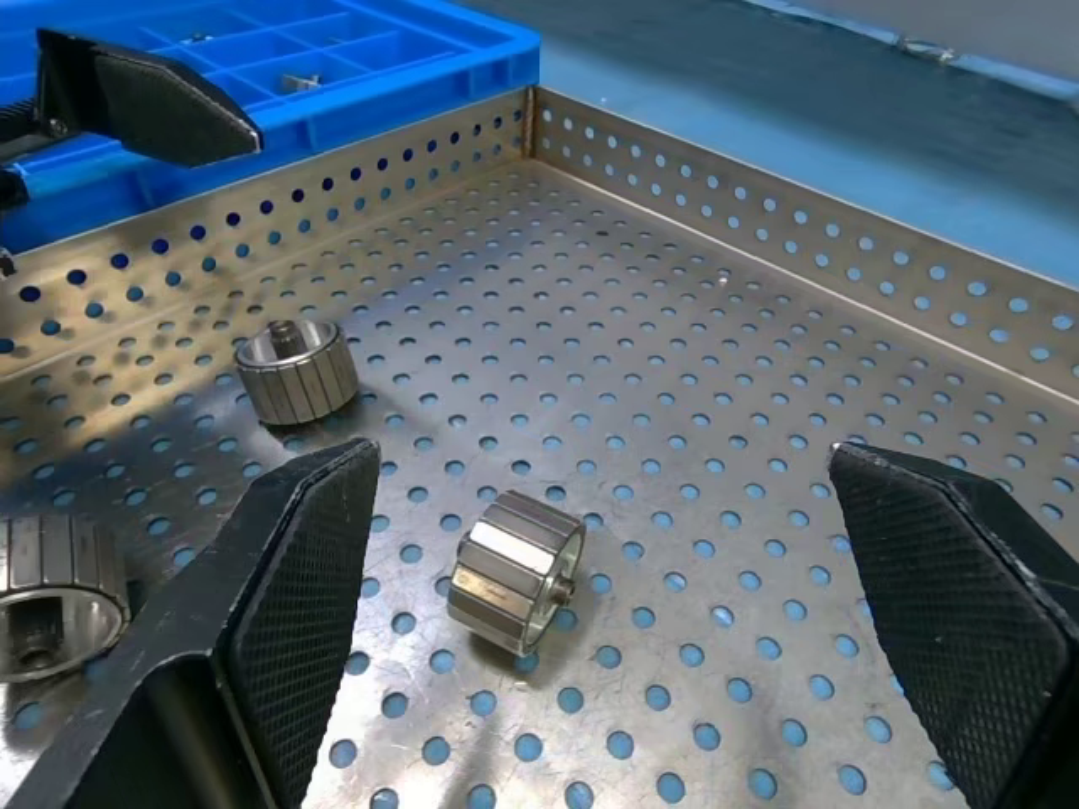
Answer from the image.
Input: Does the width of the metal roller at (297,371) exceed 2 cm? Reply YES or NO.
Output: YES.
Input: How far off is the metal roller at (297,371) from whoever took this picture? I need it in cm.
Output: The metal roller at (297,371) sits about 21.2 cm away.
